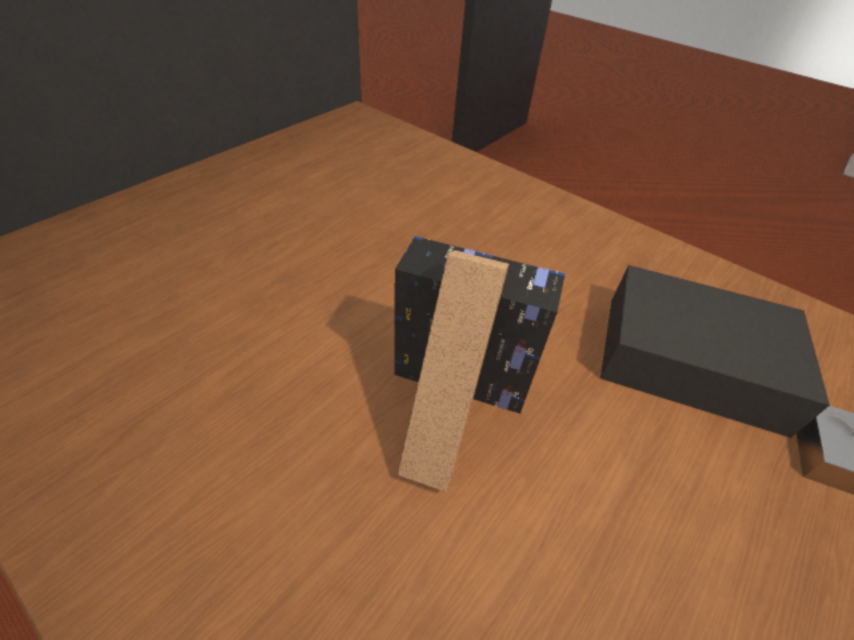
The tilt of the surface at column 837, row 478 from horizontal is 90°.
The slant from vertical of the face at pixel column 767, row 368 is 90°.
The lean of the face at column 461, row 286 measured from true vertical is 30°.
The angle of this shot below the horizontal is 46°.
